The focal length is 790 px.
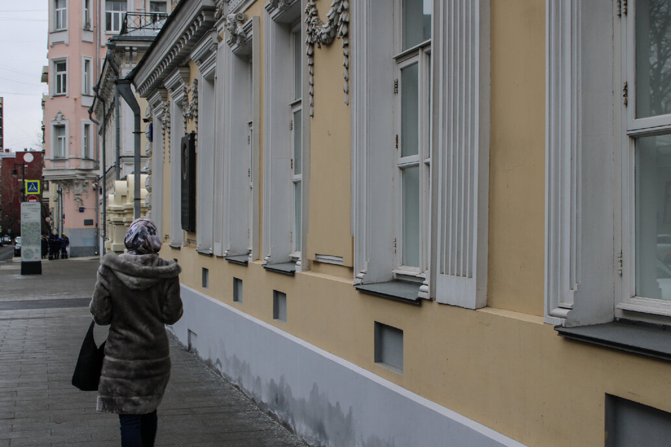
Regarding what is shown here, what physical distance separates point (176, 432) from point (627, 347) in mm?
4963

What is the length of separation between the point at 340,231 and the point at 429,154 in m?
1.36

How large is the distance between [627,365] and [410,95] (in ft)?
9.25

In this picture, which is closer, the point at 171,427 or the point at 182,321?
the point at 171,427

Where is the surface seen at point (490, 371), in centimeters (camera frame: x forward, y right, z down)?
(394, 76, 73)

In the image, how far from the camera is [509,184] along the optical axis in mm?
3872

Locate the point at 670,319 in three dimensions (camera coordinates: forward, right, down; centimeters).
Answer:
(306, 128, 37)

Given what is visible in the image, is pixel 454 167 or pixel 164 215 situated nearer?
pixel 454 167

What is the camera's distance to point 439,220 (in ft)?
14.3

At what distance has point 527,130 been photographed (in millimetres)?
3737

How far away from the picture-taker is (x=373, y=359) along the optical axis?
5407 millimetres

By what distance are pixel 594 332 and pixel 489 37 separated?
1635 mm

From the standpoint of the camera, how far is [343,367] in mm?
5794

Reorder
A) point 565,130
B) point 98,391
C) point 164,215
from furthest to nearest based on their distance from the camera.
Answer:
point 164,215 > point 98,391 > point 565,130

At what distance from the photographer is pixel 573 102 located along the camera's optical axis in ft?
10.9

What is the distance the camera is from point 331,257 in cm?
636

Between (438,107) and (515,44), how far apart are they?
684mm

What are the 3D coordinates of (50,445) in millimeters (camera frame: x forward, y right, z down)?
(6502, -2352, 1829)

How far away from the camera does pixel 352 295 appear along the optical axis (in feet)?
19.0

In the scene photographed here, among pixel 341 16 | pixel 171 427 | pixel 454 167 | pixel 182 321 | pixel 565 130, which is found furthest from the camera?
pixel 182 321

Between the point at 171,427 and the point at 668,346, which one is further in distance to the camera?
the point at 171,427

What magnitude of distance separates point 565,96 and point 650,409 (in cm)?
131

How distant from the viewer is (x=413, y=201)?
5.30 metres
